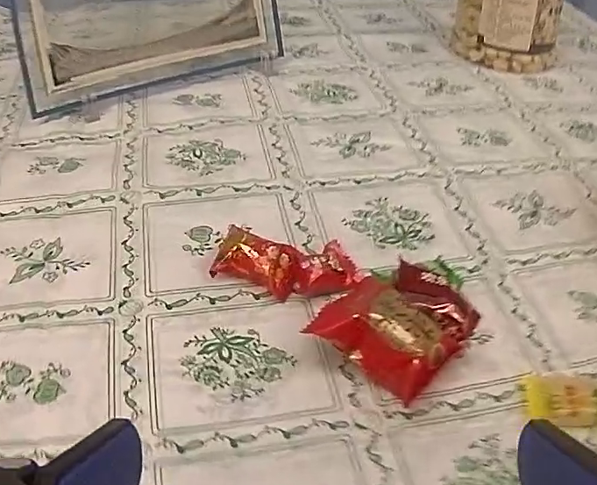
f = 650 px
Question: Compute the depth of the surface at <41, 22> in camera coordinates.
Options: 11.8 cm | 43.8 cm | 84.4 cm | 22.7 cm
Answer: 43.8 cm

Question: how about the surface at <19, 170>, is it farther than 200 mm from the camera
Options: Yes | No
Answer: Yes

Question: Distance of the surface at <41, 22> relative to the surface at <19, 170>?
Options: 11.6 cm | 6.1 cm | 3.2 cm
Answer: 11.6 cm

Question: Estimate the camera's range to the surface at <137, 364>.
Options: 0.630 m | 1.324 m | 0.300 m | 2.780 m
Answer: 0.300 m

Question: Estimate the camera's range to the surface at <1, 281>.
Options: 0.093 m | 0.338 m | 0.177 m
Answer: 0.338 m

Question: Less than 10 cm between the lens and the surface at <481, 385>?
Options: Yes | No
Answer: No

